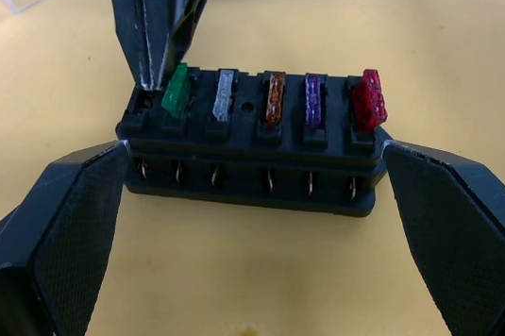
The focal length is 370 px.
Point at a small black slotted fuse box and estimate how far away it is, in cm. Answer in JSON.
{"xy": [279, 140], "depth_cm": 12.2}
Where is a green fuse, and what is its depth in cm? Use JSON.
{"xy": [175, 102], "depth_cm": 12.5}
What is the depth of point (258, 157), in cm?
12.5
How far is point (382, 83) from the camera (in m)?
0.168
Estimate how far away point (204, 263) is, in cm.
13.0
